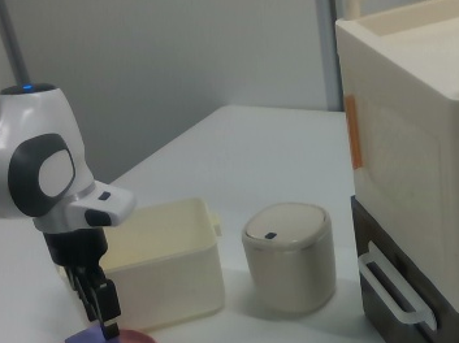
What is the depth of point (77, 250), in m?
1.027
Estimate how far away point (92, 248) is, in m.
1.039
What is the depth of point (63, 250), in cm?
102.5
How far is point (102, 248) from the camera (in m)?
1.054
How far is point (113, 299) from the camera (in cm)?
105.4
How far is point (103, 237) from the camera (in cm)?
105.7
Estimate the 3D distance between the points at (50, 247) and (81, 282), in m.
0.063
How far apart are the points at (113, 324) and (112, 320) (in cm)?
0.7
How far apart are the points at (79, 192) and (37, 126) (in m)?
0.108
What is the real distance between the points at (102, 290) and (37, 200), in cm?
17.9
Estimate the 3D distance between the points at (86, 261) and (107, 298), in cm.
5.5
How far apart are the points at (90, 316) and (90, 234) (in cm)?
16.8
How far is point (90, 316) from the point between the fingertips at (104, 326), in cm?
3.1
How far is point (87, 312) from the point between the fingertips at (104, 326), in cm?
3.5
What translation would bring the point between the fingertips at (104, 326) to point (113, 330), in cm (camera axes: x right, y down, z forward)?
2.2, 0.4, -3.5
